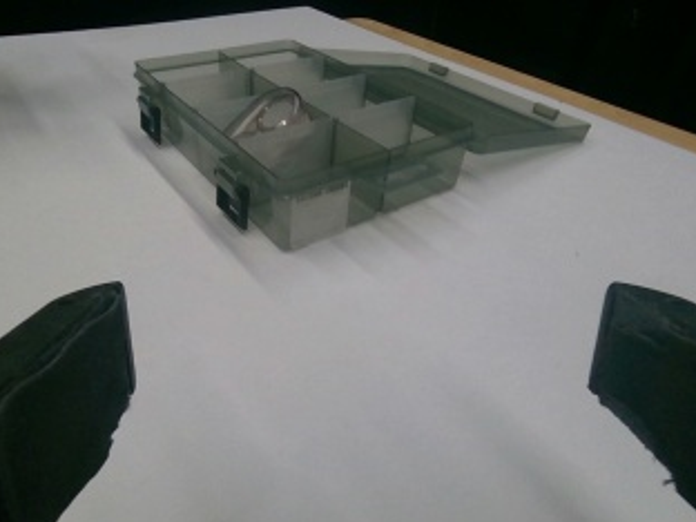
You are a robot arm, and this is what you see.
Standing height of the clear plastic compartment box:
43 mm
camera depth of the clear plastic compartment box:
265 mm
